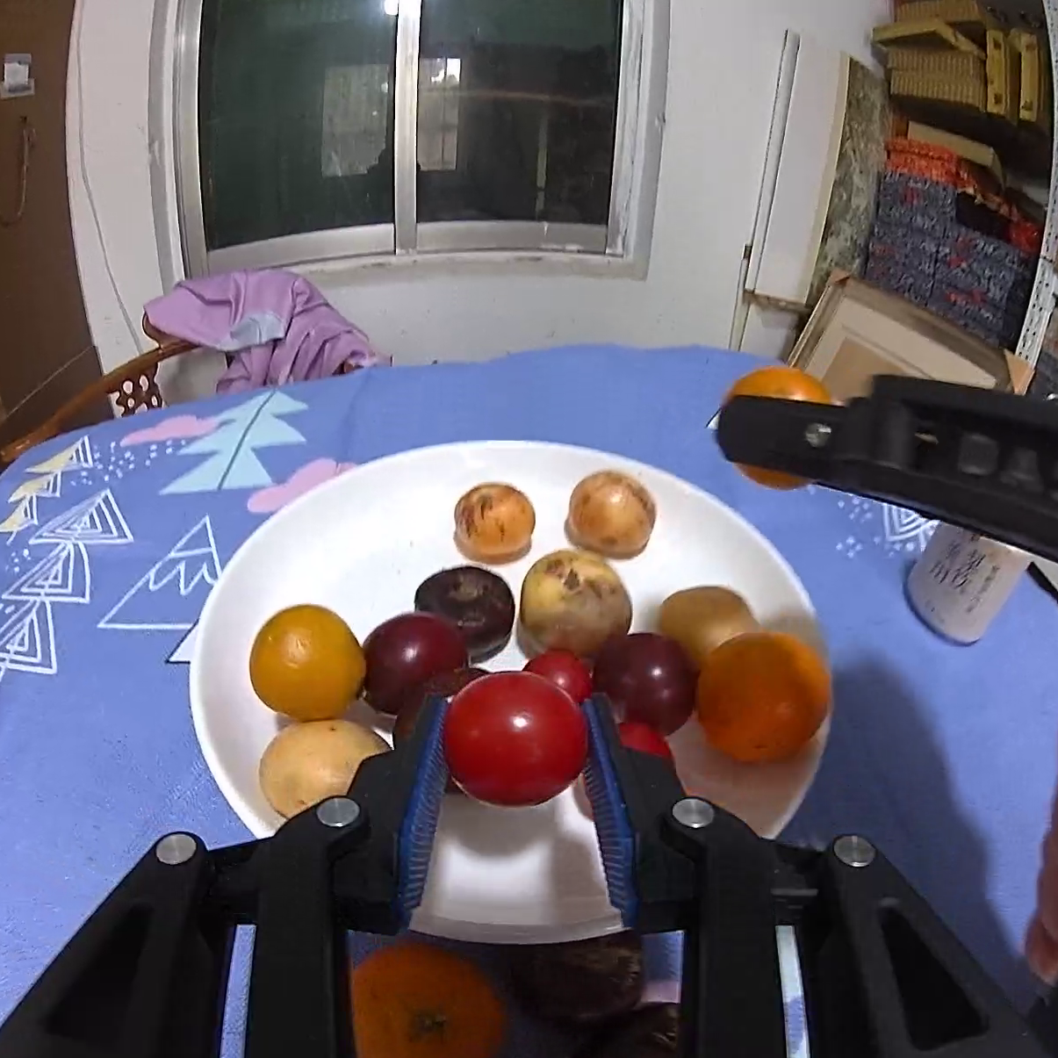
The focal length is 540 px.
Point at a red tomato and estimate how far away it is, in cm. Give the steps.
Position in the image: (514, 737)
Edge pixels: (443, 742), (587, 736)
Size in pixels = sqrt((587 - 443)**2 + (742 - 736)**2) = 144 px
True size ~ 2.9 cm
Distance from the camera = focal length * true size / size in pixels = 540 * 2.9 / 144 = 10.9 cm
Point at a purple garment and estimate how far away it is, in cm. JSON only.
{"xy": [267, 329], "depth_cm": 80.4}
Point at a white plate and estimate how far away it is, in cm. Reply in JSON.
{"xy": [364, 536], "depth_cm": 26.7}
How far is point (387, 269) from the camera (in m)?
1.08
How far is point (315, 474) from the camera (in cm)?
32.4
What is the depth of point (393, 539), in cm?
27.2
